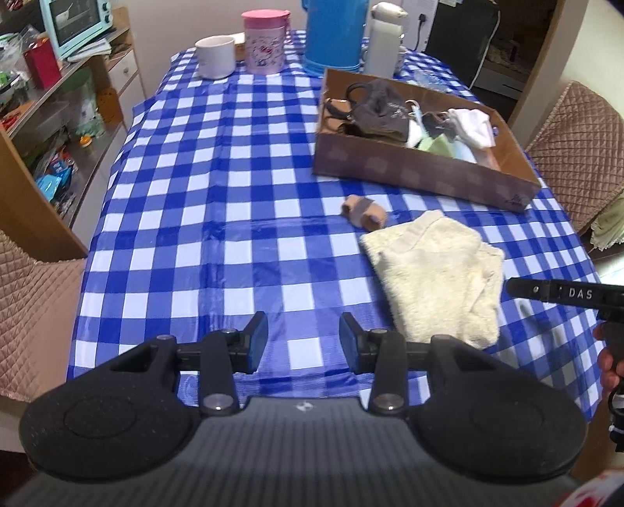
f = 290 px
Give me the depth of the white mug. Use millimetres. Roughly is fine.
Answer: The white mug is at a depth of 470 mm.
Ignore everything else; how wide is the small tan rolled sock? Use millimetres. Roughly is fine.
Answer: In reality, the small tan rolled sock is 35 mm wide.
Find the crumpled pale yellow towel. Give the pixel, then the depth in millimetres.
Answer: (436,277), 242 mm
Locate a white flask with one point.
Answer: (385,39)
